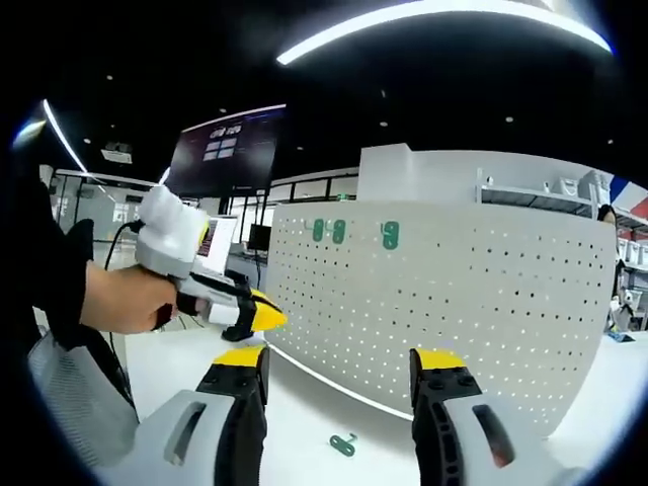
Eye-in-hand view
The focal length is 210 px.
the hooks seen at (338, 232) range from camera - 0.392 metres.
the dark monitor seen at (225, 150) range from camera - 0.660 metres.
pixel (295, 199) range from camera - 4.753 metres.
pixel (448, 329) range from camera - 0.265 metres.
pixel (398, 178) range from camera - 2.851 metres.
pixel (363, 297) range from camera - 0.353 metres.
